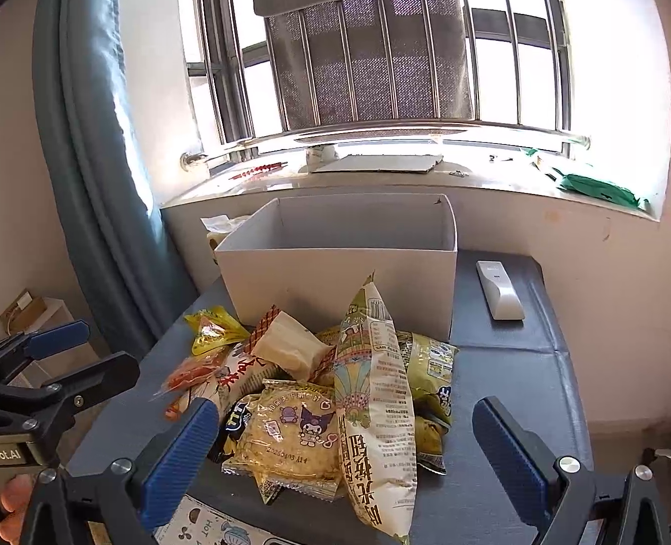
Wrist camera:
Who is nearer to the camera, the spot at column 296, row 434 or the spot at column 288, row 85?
The spot at column 296, row 434
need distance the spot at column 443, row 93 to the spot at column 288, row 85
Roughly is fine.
0.50 m
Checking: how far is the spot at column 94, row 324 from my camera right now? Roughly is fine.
0.83 m
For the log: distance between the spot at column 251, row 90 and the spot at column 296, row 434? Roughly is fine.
1.14 m
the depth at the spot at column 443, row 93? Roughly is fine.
0.77 m
